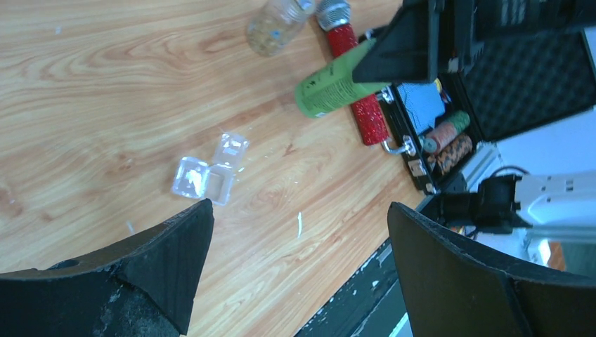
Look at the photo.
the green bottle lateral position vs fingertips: Right by 28 millimetres
